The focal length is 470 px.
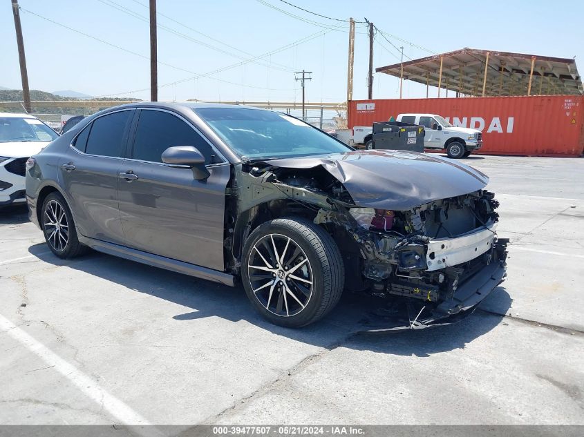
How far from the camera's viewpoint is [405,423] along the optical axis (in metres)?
2.41

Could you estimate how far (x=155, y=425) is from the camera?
244 cm

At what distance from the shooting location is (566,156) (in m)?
22.5

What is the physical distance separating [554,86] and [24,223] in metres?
45.4

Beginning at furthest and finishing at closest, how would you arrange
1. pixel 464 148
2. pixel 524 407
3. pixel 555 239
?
1. pixel 464 148
2. pixel 555 239
3. pixel 524 407

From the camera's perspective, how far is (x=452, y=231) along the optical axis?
3600 mm

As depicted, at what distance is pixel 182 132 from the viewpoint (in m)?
4.14

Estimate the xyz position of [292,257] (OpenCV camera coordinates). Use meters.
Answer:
(0.00, 0.28, 3.46)

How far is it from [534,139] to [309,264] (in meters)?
23.5

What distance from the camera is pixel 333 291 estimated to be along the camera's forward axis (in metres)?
3.31

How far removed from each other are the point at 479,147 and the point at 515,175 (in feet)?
24.0

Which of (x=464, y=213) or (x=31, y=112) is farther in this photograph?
(x=31, y=112)

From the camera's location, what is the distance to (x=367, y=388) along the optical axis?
274cm

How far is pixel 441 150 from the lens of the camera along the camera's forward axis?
22953 millimetres

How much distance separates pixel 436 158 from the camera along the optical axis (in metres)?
4.32

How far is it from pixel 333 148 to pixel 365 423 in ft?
9.46

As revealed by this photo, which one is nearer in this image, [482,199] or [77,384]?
[77,384]

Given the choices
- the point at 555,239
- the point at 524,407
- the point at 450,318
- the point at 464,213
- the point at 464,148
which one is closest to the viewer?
the point at 524,407

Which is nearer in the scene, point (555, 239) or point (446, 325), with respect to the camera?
point (446, 325)

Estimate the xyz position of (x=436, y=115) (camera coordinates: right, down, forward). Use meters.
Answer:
(6.74, -4.81, 22.06)

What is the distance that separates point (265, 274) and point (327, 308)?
1.91 feet

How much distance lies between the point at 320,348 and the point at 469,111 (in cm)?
2420

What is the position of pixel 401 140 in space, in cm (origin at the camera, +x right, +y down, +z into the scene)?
(263, -188, 1139)
